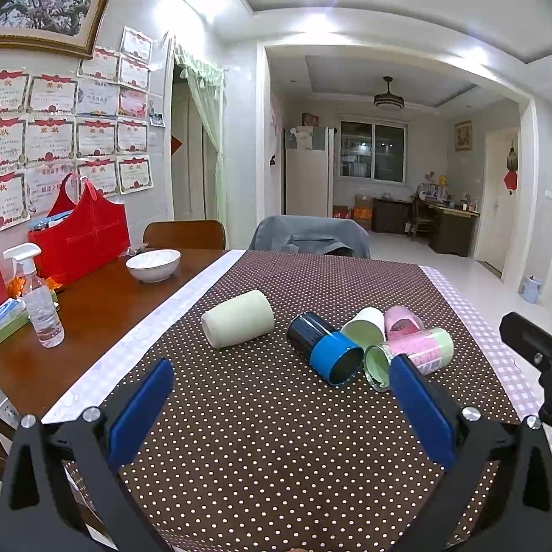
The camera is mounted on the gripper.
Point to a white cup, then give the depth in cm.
[365, 327], 37.0 cm
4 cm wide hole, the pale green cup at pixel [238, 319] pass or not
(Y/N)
N.
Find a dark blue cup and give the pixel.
[325, 348]
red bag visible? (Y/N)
Y.
